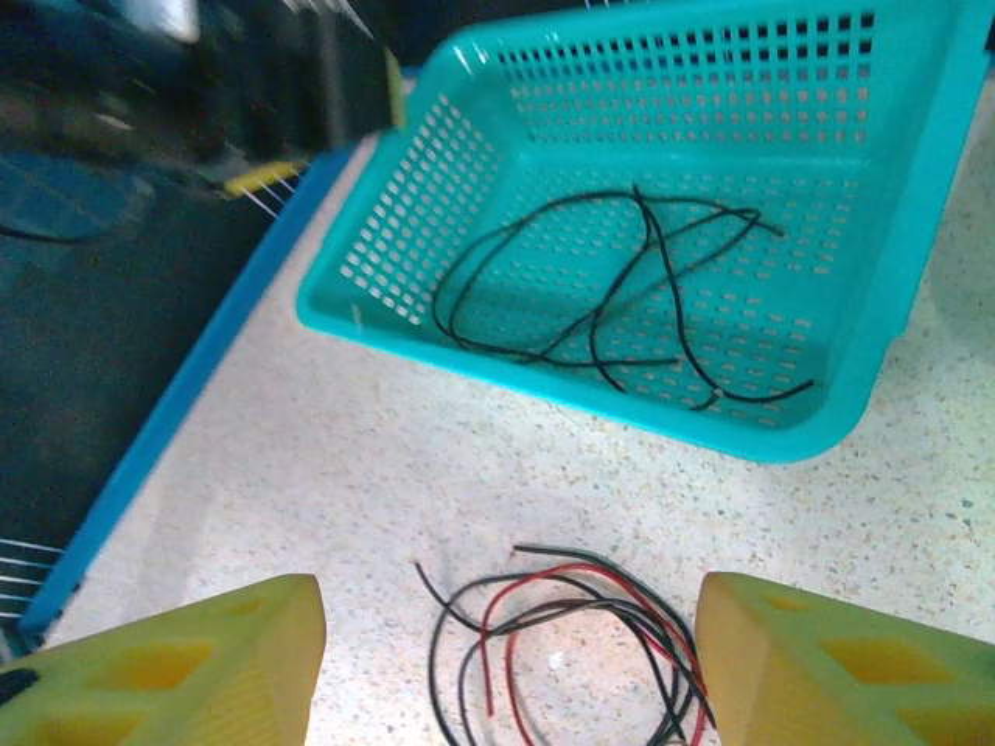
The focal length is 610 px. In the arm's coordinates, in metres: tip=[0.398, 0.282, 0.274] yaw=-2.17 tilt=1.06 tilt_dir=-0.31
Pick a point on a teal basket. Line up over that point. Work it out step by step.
Teal basket: at (820, 112)
Where the gripper would land: (751, 692)
Error right in the picture ≈ 0.107 m
Error up in the picture ≈ 0.306 m
Picture right, in the arm's axes = (cos(yaw), sin(yaw)) = (cos(-2.17), sin(-2.17)) = (-0.564, -0.826)
Picture up, in the arm's axes = (-sin(yaw), cos(yaw)) = (0.826, -0.564)
Move = error right × picture right + error up × picture up = 0.107 × (-0.564, -0.826) + 0.306 × (0.826, -0.564) = (0.192, -0.261) m
Goal = tip + move = (0.398, 0.282) + (0.192, -0.261) = (0.590, 0.021) m
Length of the move = √(0.192² + (-0.261)²) = 0.324 m
Lined up before the move (within 0.02 m)? 0.324 ≥ 0.02, so no
